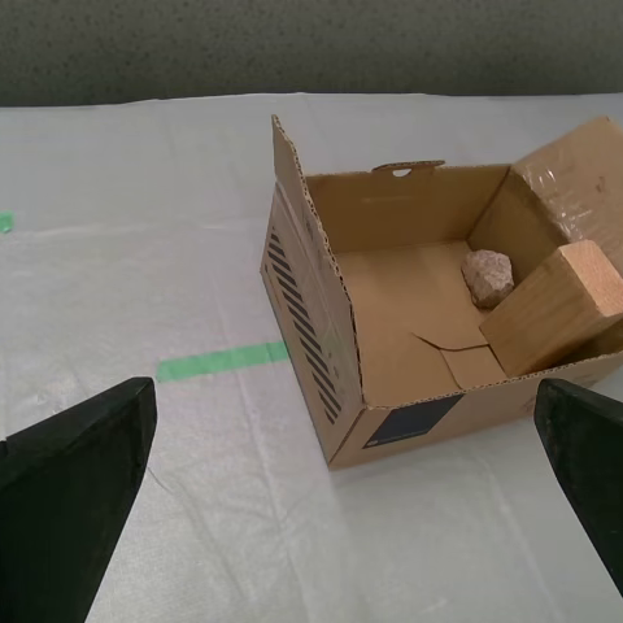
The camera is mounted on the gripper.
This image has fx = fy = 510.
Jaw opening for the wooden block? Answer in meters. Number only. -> 0.061
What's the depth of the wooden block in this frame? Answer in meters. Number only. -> 0.361
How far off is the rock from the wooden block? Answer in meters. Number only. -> 0.085
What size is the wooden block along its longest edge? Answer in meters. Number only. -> 0.112
